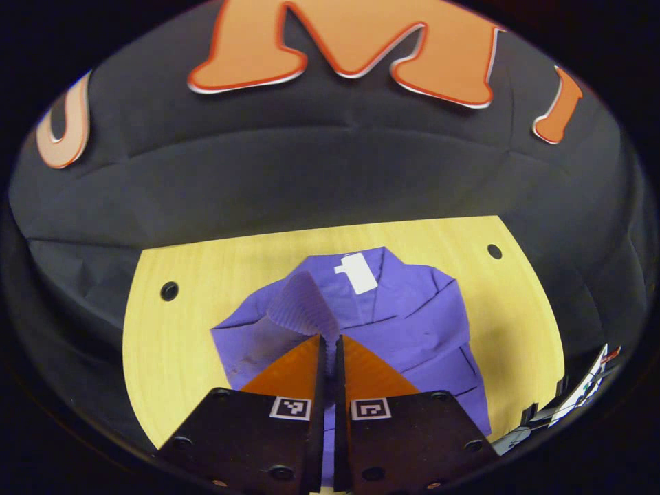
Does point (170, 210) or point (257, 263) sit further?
point (257, 263)

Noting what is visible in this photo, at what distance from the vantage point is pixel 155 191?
0.332 metres

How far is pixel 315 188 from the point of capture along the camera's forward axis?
17.18 inches

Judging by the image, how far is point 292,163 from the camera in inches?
14.30

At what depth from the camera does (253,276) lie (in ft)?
1.640

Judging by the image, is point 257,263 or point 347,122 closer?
point 347,122

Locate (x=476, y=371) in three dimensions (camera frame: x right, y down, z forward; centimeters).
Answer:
(32.0, 30.4, 32.2)

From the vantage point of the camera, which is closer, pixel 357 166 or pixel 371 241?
pixel 357 166

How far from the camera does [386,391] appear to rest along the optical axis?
73 mm

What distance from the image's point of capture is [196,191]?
1.215 feet

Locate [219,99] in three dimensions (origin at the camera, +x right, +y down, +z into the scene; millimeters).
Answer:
(-155, -239, 211)

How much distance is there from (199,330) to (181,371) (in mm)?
129

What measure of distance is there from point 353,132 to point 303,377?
1.210 feet

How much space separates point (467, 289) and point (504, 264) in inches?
8.18

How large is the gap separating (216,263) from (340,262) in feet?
1.056

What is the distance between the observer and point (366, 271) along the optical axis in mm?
501

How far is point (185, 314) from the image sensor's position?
0.422 meters

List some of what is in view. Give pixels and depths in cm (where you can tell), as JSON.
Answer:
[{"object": "purple garment", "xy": [411, 323], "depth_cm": 39.6}, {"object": "ribbed sleeve cuff", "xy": [300, 310]}, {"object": "pale wooden table", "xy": [178, 344], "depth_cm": 36.9}]
